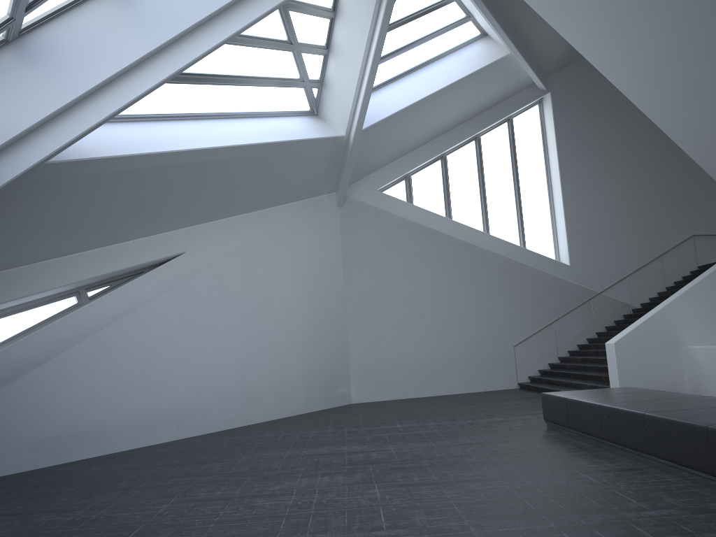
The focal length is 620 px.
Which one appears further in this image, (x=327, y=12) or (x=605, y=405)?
(x=327, y=12)

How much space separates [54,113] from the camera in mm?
8324

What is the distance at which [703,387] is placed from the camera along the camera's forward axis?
12.1 m

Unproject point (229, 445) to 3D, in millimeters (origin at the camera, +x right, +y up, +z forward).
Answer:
(-2168, -2984, 10479)

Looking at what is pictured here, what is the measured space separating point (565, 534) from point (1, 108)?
319 inches

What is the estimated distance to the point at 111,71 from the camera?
870 cm

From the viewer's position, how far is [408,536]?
4737 mm

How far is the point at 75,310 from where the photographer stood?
10.8m

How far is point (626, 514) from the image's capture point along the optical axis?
16.2ft

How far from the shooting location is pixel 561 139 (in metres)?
20.6

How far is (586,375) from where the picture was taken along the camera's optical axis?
598 inches

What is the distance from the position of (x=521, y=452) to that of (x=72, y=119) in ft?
24.7

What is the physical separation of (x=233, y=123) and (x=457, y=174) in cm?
884

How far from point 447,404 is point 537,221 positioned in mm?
8201

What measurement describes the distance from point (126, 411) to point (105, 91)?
17.6ft

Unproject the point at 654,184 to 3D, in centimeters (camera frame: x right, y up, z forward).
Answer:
(1027, 289, 2145)

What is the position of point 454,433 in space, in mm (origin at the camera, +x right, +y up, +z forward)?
(1557, -2678, 10041)

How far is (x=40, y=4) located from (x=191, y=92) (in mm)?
4484

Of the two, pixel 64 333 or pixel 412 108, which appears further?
pixel 412 108

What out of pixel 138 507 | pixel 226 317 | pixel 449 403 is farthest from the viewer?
pixel 449 403

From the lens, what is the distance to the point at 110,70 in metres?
8.69

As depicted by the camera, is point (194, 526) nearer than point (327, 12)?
Yes

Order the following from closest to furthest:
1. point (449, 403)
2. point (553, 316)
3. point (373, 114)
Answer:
point (449, 403)
point (373, 114)
point (553, 316)
